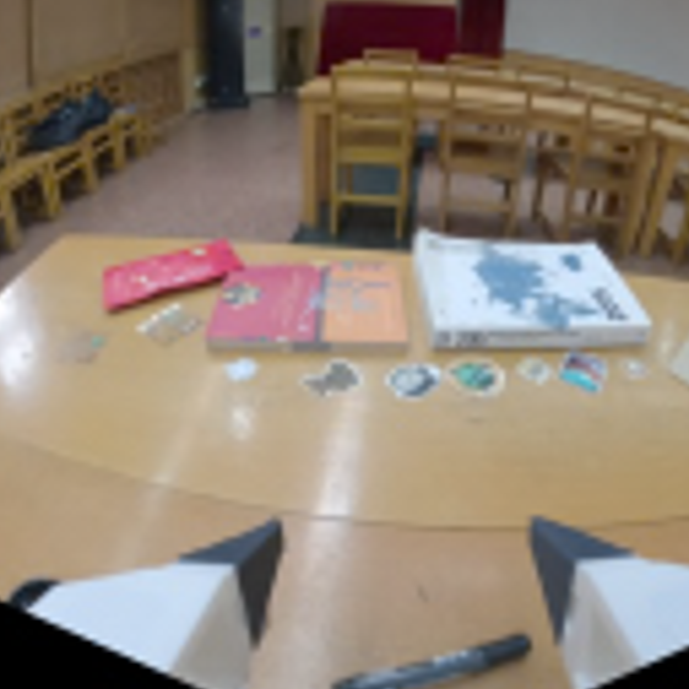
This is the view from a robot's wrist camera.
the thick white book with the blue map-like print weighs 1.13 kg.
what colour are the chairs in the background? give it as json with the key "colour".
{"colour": "light brown"}
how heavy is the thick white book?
1.13 kg
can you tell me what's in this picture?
a robot gripper's two jaws face a wooden table with some books or booklets, a row of small stickers and a dark pen on it, with wooden chairs and more tables in the background.
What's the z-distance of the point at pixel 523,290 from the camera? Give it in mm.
561
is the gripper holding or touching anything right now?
no, the jaws are open and there's nothing between them.
